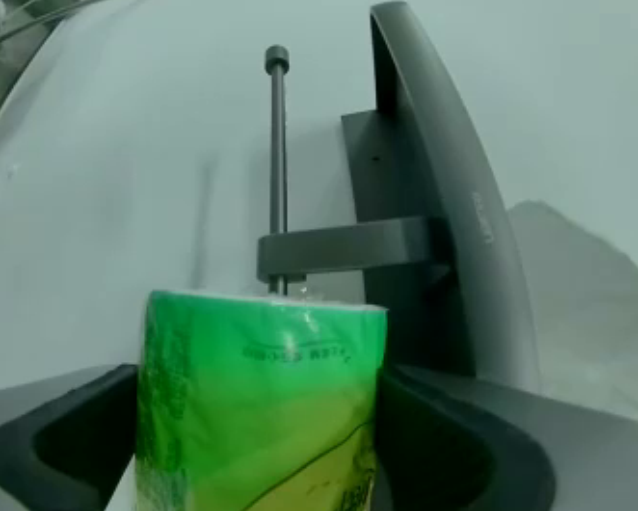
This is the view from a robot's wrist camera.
The Euclidean distance from the shelf at (442, 182) to the green roll at (257, 450) measures 10.3 centimetres.
The picture puts the shelf at (442, 182) at a depth of 10.3 centimetres.
The green roll at (257, 450) is at a depth of 6.9 centimetres.
Out of the spot at (326, 384) and the spot at (135, 220), closest to the camera is the spot at (326, 384).
Relative to the spot at (180, 95), the spot at (76, 85) is further back by 8.8 centimetres.
The camera sees the spot at (14, 91) at a depth of 51.6 centimetres.
